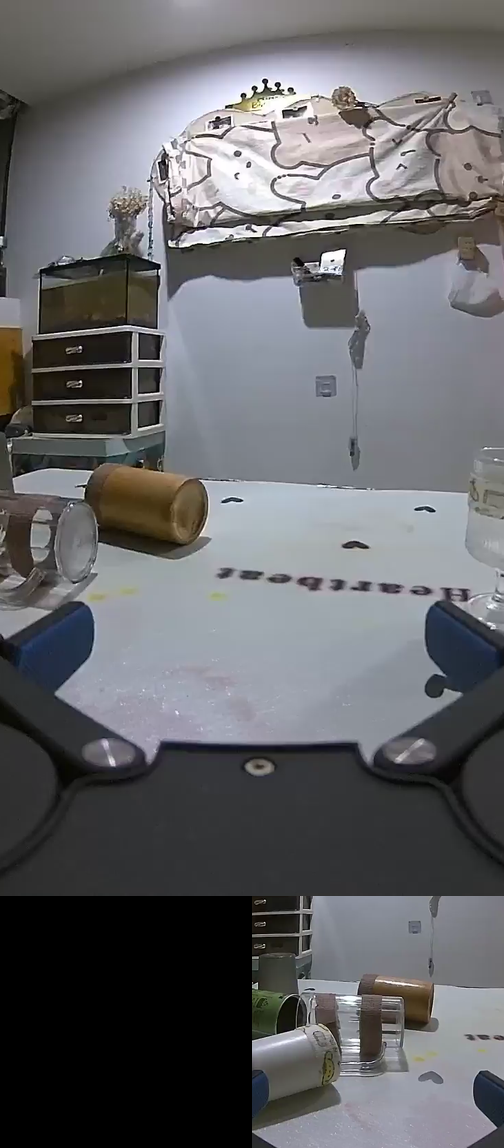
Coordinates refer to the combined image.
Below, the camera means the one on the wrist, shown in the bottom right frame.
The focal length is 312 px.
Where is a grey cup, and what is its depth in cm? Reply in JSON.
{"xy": [277, 968], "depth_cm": 47.5}
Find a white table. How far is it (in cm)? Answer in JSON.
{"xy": [413, 1109], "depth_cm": 28.6}
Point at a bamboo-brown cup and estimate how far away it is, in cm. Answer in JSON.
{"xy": [417, 1000], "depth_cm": 49.3}
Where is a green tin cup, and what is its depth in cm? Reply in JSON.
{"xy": [265, 1013], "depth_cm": 38.0}
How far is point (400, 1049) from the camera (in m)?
0.420
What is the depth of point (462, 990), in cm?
75.4
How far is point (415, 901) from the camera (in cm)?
131.5
